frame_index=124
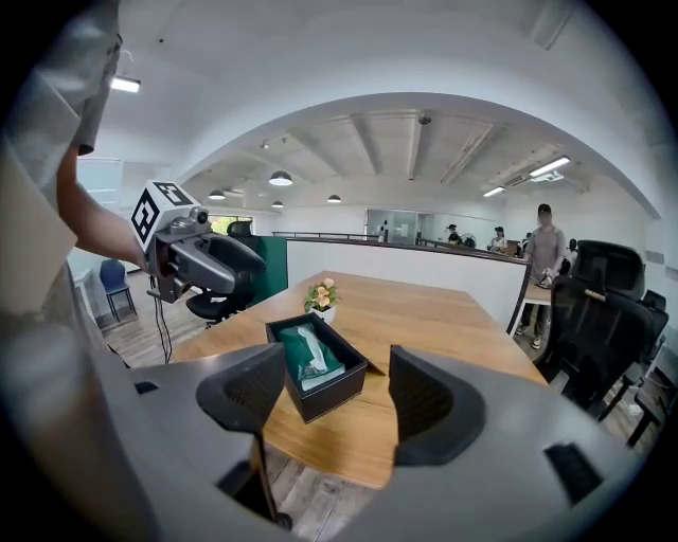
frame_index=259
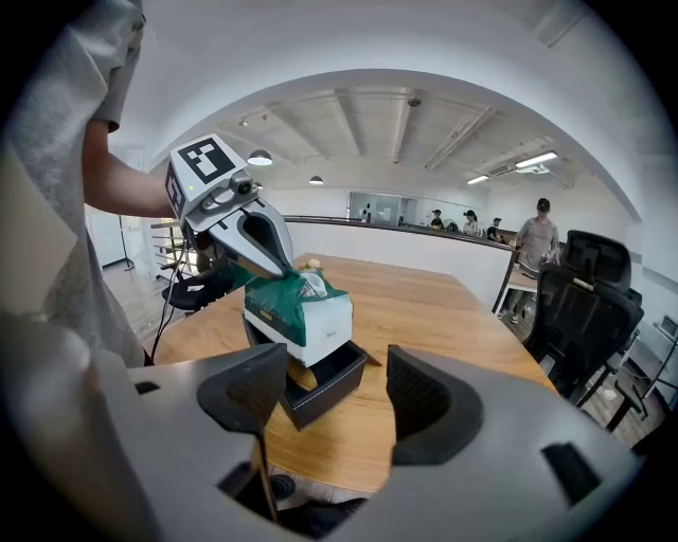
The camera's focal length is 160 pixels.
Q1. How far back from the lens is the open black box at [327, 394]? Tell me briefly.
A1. Roughly 7.0 inches from the viewpoint.

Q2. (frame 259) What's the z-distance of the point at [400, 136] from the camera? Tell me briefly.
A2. That's 138.4 inches.

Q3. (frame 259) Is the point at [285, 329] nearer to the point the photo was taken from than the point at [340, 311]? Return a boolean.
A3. True

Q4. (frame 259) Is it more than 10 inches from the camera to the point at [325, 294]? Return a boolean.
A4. False

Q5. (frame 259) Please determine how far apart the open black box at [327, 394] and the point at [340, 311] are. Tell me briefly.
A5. About 4.5 inches, straight-line.

